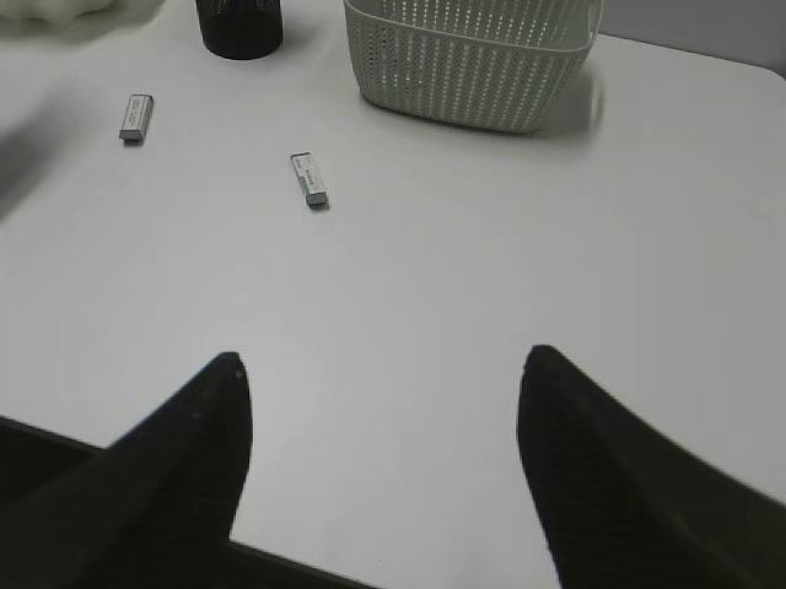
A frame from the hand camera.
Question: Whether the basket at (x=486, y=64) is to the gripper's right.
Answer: Yes

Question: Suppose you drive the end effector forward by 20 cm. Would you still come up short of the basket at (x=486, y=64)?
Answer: Yes

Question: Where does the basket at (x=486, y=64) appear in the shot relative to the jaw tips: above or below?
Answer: Above

